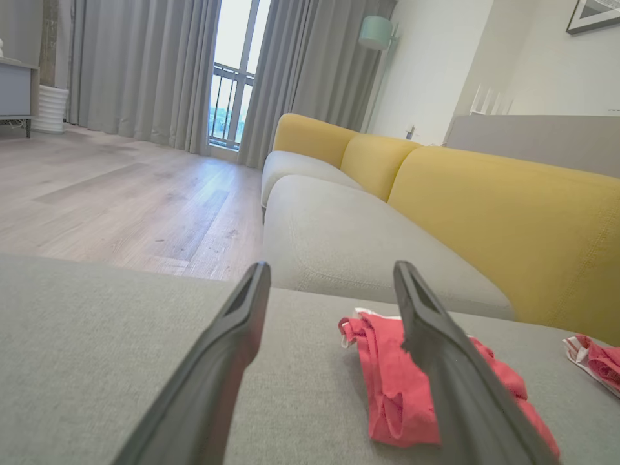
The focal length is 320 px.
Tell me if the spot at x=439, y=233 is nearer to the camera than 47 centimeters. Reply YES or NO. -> NO
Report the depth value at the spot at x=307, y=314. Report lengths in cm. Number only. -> 37.5
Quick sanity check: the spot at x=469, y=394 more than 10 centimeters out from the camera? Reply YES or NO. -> NO
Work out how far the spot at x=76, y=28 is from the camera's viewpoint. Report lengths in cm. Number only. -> 296.7
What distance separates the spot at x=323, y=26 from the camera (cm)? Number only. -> 331.7
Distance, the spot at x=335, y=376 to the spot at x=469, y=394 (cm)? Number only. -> 23.7
